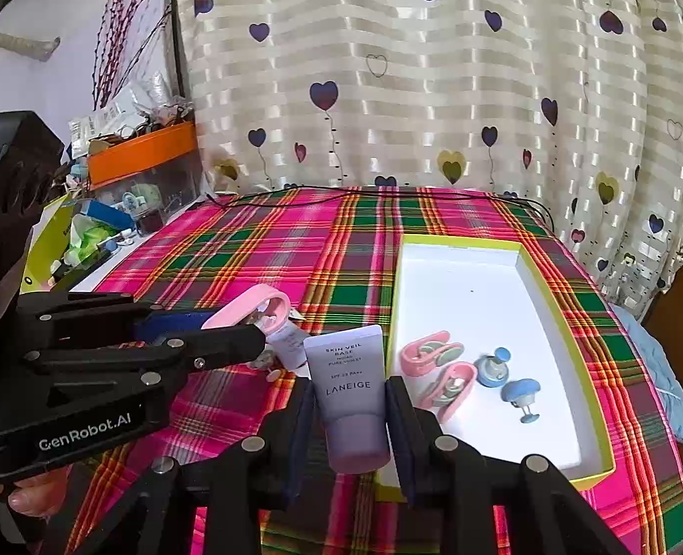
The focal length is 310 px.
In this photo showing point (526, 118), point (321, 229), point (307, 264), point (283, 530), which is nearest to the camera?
point (283, 530)

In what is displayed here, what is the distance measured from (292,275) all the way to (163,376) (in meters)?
0.273

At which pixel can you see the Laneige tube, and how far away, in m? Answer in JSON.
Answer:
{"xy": [352, 394], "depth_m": 0.112}

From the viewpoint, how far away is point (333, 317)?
0.960 ft

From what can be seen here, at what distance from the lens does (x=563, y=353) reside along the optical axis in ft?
0.655

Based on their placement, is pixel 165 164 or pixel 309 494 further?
pixel 165 164

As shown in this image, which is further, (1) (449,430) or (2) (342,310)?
(2) (342,310)

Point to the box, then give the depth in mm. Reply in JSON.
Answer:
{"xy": [558, 314], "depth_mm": 220}

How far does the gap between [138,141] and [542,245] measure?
78.1 cm

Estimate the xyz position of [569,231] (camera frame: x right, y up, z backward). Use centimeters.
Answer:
(53.7, 12.3, -57.2)

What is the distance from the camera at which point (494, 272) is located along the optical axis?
12.85 inches

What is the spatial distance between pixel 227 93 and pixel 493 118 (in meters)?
0.566

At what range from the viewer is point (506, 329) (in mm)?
252

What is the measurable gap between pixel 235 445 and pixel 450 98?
2.163 feet

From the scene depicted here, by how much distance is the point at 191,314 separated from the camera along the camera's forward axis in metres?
0.145

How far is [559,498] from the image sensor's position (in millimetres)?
45

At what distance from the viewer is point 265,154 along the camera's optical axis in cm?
66.9

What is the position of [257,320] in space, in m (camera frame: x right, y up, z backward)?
(-0.045, -0.022, -0.156)

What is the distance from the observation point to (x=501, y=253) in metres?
0.333
